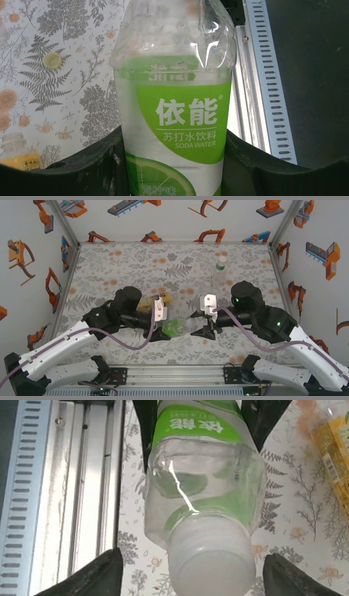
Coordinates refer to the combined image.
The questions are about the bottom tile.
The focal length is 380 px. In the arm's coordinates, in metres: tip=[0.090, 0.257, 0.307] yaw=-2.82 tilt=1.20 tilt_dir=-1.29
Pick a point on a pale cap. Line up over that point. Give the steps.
Pale cap: at (215, 573)
Spot straight below the gripper: (192, 561)
Gap right in the picture ≈ 0.007 m
Gap up in the picture ≈ -0.007 m
Picture right, in the arm's axes = (cos(yaw), sin(yaw)) = (cos(-2.82), sin(-2.82)) = (-0.949, -0.316)
Picture up, in the arm's axes = (-sin(yaw), cos(yaw)) = (0.316, -0.949)
Move = gap right × picture right + gap up × picture up = 0.007 × (-0.949, -0.316) + (-0.007) × (0.316, -0.949) = (-0.009, 0.004) m
Target = tip + move = (0.090, 0.257) + (-0.009, 0.004) = (0.081, 0.261) m
Distance to move = √((-0.009)² + 0.004²) = 0.010 m
Lined up to begin with (within 0.02 m)? 0.010 < 0.02, so yes
